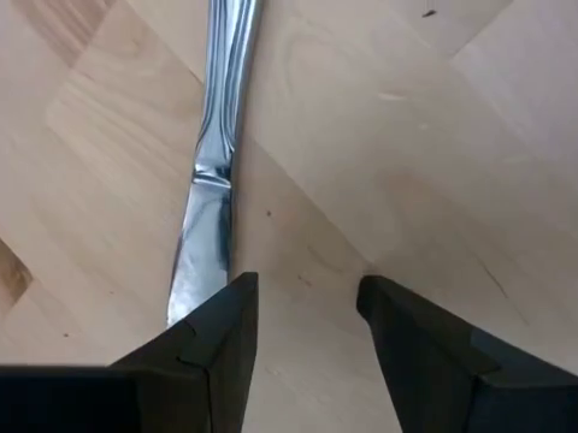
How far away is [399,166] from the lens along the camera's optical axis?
9.6cm

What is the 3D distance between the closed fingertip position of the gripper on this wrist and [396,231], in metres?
0.027

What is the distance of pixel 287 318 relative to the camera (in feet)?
0.357

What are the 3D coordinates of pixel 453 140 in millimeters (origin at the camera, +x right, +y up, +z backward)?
(39, 18, -93)

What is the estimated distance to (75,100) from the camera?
107 millimetres

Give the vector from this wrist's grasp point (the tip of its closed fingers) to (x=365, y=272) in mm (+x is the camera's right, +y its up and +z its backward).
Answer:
(12, 5, 6)

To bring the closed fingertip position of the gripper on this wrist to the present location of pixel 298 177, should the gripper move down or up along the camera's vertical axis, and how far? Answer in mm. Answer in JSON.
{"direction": "up", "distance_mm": 29}

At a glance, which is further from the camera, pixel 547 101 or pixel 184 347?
pixel 547 101

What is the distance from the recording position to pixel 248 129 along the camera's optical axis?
10.0 cm

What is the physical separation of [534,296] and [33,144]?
0.468 feet

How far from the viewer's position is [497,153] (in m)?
0.092

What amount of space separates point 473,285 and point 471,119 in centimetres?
4.1

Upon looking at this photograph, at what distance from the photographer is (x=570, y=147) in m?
0.089

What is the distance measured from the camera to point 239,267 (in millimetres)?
109

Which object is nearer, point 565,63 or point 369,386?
point 565,63

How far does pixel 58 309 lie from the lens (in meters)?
0.123

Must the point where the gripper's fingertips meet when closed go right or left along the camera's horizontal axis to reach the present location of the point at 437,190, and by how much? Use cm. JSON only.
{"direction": "right", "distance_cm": 2.8}

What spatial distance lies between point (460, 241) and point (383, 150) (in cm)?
3.0

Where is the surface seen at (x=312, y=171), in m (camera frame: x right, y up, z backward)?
(0.006, 0.011, -0.099)

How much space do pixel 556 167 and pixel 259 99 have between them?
7.2 cm

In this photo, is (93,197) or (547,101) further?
(93,197)

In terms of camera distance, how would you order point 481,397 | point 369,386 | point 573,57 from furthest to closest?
point 369,386, point 573,57, point 481,397

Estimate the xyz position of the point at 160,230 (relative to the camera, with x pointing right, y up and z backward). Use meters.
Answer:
(-0.036, -0.004, -0.110)

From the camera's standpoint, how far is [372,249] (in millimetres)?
101

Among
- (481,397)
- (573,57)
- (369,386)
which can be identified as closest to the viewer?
(481,397)

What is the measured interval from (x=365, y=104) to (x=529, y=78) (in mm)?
36
